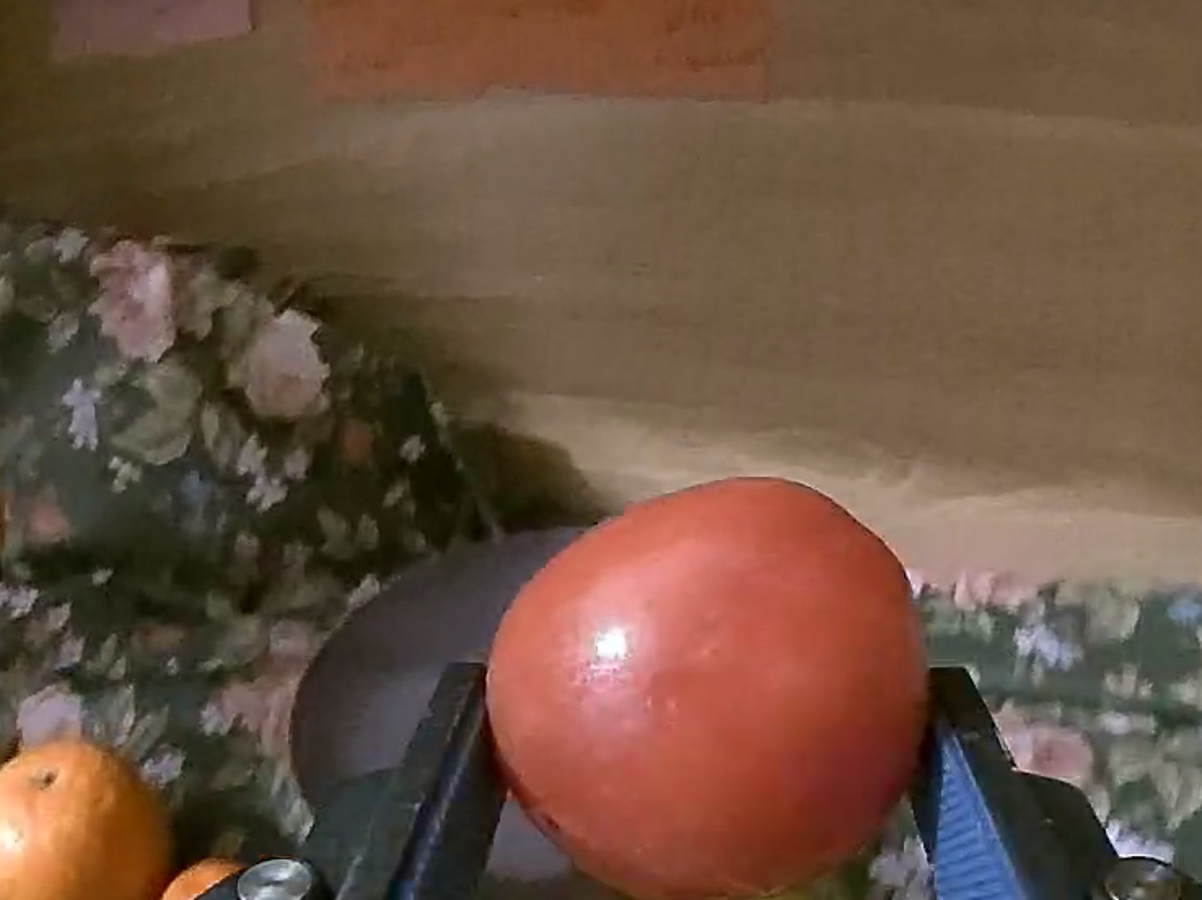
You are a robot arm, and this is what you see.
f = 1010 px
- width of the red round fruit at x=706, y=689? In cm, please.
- 5 cm
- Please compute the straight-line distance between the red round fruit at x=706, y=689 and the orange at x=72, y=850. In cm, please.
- I'd say 24 cm.
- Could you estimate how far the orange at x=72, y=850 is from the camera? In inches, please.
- It's 9 in away.
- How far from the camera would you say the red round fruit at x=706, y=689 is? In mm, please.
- Approximately 92 mm.
